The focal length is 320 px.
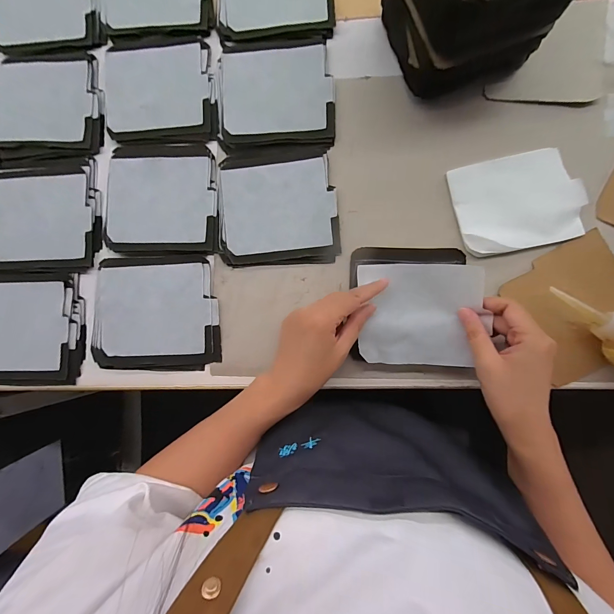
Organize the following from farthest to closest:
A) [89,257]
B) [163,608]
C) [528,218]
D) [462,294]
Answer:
[89,257], [528,218], [462,294], [163,608]

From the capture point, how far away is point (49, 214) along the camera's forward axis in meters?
0.41

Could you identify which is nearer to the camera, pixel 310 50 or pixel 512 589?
pixel 512 589

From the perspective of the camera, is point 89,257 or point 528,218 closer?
point 528,218

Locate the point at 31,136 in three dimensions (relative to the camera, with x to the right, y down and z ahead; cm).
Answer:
(-35.7, -22.1, 42.0)

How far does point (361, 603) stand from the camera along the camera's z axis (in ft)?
0.61

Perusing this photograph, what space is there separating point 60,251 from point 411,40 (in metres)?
0.47

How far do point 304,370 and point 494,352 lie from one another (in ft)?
0.58

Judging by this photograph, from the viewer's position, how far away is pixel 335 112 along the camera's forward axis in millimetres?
393

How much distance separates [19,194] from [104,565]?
436mm

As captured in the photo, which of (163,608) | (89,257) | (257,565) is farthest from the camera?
(89,257)

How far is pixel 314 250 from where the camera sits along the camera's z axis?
0.39 m

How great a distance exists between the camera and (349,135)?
15.45 inches

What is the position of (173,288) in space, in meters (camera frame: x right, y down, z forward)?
(-0.160, -0.022, 0.389)

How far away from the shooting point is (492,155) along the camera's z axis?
14.77 inches

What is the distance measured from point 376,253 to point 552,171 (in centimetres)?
21.2

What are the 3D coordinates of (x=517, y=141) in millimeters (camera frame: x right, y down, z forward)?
(244, -192, 376)

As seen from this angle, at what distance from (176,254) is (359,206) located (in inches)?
8.94

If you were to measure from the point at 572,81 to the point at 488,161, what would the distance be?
132 mm

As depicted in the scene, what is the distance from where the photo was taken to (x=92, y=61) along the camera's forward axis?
424 millimetres

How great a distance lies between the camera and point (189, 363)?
15.07 inches

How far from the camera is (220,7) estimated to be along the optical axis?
412mm

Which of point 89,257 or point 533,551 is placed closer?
point 533,551
